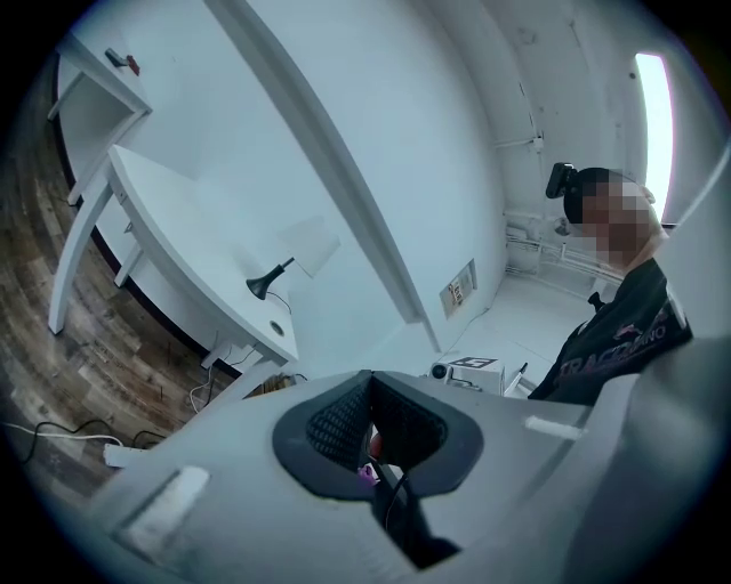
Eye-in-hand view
proximity winner the spot at (226,172) vs the spot at (388,338)	spot at (226,172)
depth excess of the spot at (362,220) over the spot at (465,397) (mm)	977
range delta the spot at (514,179) minus the spot at (256,265) (mm)	522
dist the spot at (388,338) to the spot at (362,220) (mm)	1006
the spot at (412,396) z distance from camera (mm)	74
estimated 3D distance, the spot at (256,265) to the spot at (514,179) (mm)	2391
the spot at (465,397) to the spot at (412,396) dist (mm)	26
